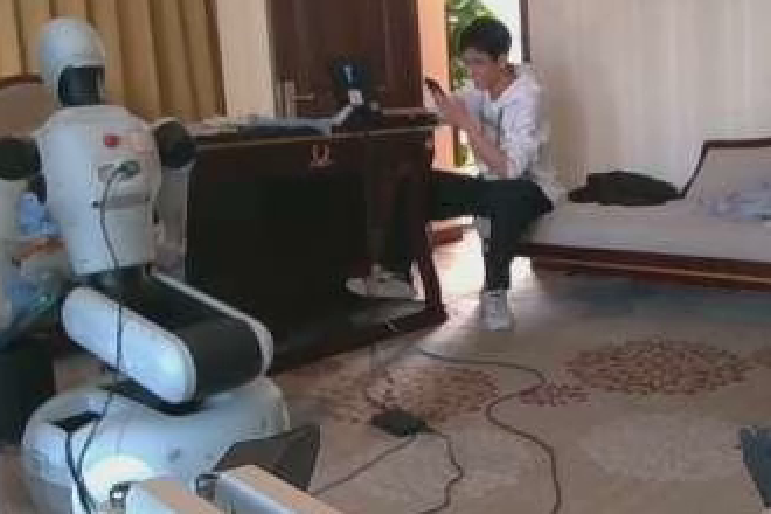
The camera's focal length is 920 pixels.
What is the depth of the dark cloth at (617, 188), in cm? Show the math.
Actual size ≈ 41.6 cm
Edge pixels: (580, 188), (674, 188)
Apparent size = 674 − 580 = 94 px
Depth = focal length × actual size / apparent size = 920 × 41.6 / 94 = 407.1 cm
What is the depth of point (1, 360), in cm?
243.5
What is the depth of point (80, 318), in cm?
205.0
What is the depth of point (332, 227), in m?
3.31
